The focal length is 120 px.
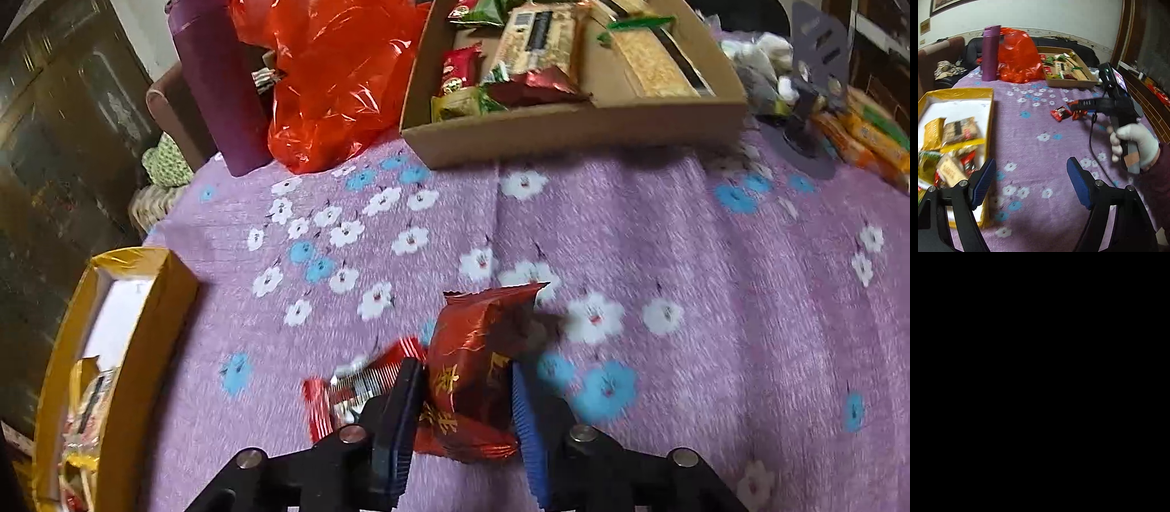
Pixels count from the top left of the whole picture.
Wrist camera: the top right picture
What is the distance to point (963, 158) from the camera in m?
0.173

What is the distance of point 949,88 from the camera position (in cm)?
90.1

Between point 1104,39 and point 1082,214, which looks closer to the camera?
point 1082,214

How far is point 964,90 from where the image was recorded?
0.881ft

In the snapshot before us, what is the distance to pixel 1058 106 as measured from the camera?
13.80 inches

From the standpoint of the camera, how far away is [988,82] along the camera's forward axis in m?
0.382

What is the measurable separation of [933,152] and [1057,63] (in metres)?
0.535

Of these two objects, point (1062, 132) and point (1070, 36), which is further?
point (1070, 36)

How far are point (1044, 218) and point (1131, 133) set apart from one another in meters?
0.195

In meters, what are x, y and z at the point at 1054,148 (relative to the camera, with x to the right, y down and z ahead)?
(0.022, 0.045, 0.245)

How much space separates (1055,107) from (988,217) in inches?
12.18

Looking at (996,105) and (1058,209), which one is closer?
(1058,209)

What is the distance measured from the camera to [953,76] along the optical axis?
0.908 metres

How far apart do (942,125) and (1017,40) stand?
372mm

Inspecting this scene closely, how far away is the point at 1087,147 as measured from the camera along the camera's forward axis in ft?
0.859

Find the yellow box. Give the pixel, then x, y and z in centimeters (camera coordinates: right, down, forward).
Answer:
(989, 116), at (-10.7, -1.9, 22.1)

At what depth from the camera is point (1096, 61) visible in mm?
1412

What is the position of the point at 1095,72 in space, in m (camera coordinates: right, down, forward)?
(0.273, -0.275, 0.539)
